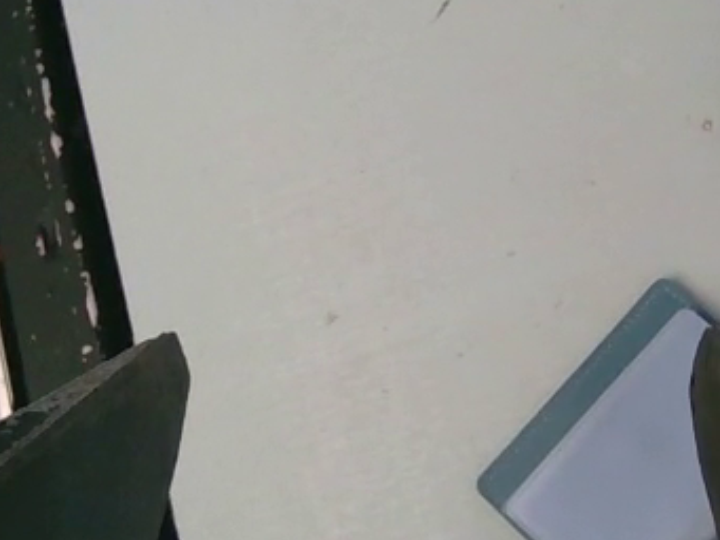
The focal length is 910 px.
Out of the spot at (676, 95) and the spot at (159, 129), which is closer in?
Looks like the spot at (676, 95).
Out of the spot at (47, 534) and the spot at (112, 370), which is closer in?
Looks like the spot at (47, 534).
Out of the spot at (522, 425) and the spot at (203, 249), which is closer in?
Looks like the spot at (522, 425).
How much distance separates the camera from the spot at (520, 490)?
0.318 m.
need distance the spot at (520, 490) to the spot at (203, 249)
~0.166 m
